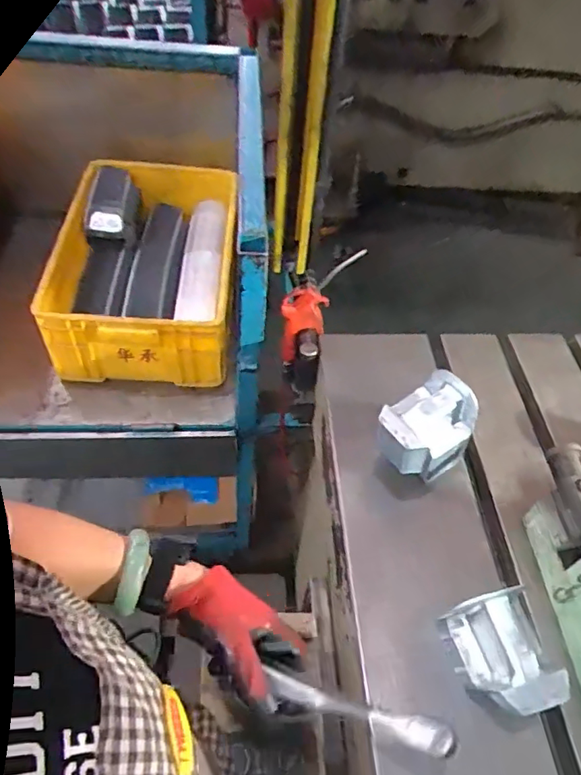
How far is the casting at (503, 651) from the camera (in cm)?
50.9
